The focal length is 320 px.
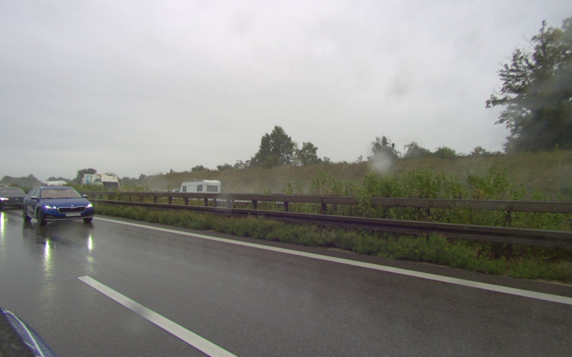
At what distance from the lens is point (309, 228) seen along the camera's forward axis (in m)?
8.05

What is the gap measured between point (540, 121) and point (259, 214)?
4053 centimetres

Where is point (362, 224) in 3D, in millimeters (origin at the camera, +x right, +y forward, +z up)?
(1763, 7348, -1034)

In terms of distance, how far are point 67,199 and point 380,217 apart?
12527 mm

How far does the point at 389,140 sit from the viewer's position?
6991 cm

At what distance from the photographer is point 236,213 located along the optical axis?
10.2 meters

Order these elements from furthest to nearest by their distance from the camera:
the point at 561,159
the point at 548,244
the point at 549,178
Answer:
the point at 561,159 > the point at 549,178 > the point at 548,244

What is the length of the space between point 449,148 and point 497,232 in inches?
1453

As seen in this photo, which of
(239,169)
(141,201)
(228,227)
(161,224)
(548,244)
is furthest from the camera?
(239,169)

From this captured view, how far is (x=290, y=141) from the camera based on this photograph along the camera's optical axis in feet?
235

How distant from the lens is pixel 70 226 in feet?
40.2

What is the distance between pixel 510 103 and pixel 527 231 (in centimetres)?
4376

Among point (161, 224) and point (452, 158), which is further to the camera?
point (452, 158)

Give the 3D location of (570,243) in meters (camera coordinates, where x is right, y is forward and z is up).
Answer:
(4.44, 5.00, -0.98)

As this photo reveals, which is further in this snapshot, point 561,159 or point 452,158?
point 452,158

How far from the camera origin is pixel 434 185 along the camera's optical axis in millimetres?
6751

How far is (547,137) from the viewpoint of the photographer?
36.1 m

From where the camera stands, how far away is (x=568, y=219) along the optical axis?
21.2 ft

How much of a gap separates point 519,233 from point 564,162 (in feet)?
98.1

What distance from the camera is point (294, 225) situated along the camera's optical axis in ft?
28.9

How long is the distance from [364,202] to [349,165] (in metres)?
38.2

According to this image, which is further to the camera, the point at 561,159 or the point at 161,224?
the point at 561,159

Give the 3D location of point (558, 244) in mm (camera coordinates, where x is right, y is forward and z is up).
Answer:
(4332, 5083, -1014)
